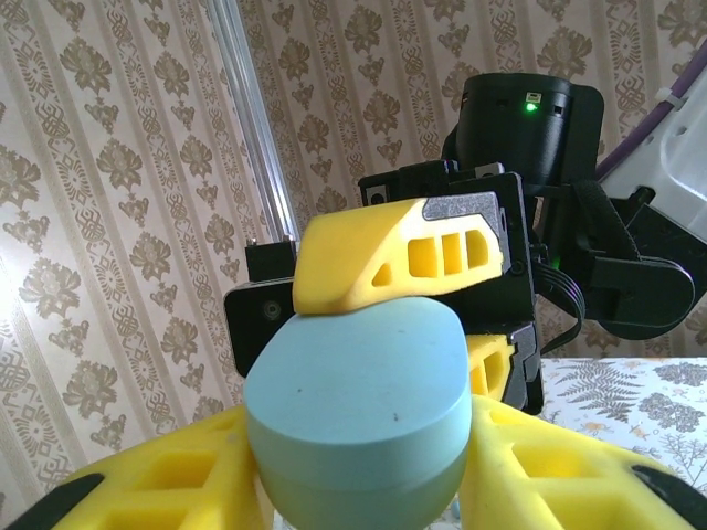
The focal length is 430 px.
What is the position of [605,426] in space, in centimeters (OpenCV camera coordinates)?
(28.0, 18.1, 47.9)

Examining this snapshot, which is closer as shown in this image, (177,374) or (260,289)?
(260,289)

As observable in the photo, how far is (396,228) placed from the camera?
3.93 inches

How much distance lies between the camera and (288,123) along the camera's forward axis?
81.3cm

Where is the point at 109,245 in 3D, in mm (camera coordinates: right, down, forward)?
(-337, -27, 581)

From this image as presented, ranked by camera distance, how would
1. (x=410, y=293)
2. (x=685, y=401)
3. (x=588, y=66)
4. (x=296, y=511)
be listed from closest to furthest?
(x=296, y=511) < (x=410, y=293) < (x=685, y=401) < (x=588, y=66)

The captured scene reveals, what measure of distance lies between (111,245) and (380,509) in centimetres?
62.5

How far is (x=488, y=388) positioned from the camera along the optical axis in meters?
0.125

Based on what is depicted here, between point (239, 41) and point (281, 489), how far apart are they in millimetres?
884

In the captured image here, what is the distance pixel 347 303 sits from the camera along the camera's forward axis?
9.1 centimetres

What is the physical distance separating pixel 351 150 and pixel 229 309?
0.629m

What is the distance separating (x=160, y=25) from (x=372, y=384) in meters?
0.804

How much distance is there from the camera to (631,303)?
0.686 feet

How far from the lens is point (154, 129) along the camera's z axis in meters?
0.660

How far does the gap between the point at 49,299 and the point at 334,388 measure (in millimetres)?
574

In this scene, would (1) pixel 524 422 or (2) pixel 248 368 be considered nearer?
(1) pixel 524 422

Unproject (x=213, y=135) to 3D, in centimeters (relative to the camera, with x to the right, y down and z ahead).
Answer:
(-25.5, -23.2, 76.2)

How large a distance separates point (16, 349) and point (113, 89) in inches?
14.56

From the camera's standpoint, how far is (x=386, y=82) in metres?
0.710

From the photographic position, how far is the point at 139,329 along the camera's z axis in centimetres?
60.6

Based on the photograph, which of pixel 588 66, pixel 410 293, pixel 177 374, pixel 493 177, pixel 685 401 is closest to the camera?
pixel 410 293

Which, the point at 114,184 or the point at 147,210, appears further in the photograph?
the point at 147,210

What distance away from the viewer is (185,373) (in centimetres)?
65.9
